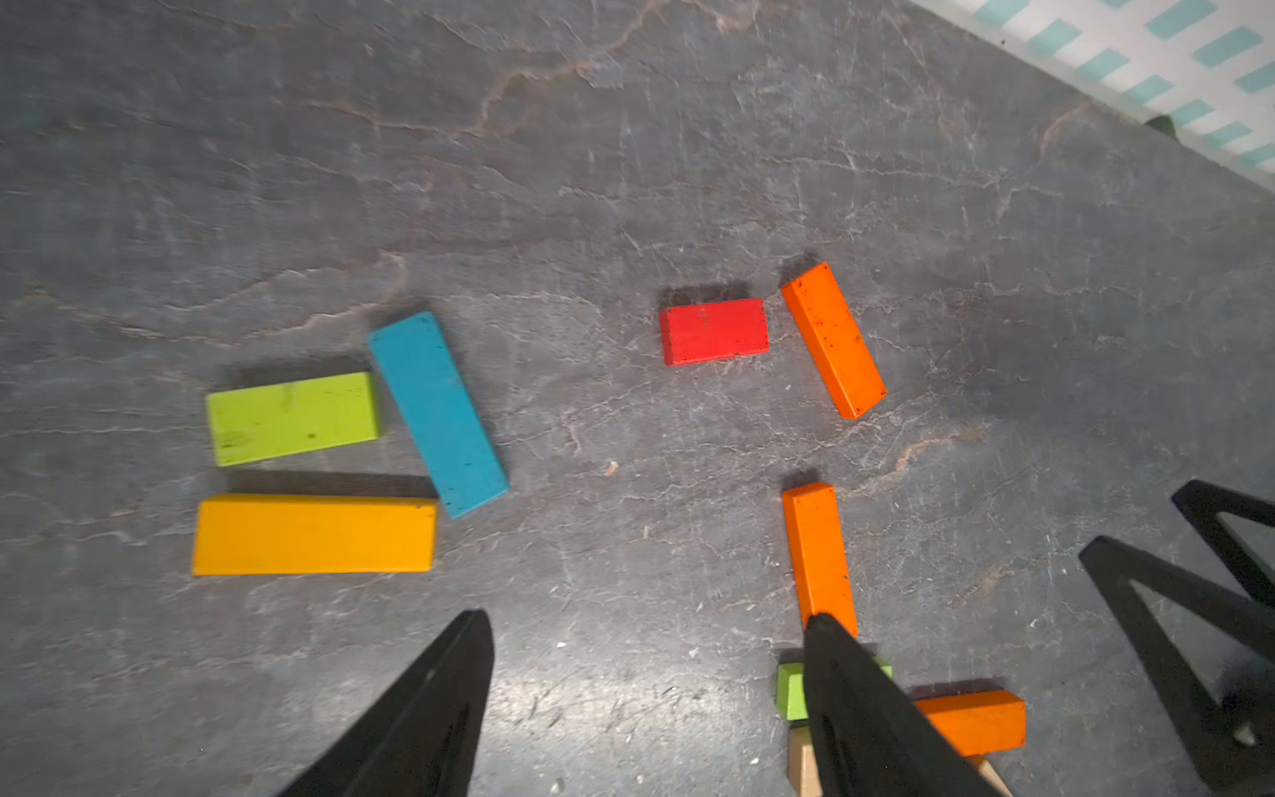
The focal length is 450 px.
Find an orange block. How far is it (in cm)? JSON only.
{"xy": [812, 294], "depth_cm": 27.0}
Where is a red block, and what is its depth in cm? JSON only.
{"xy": [719, 330], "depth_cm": 25.1}
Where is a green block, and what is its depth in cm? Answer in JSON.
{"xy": [285, 419], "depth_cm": 19.2}
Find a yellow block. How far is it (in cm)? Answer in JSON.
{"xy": [263, 535], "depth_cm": 18.8}
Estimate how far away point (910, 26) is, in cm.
31.5
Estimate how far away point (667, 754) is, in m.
0.25
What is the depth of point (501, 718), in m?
0.23
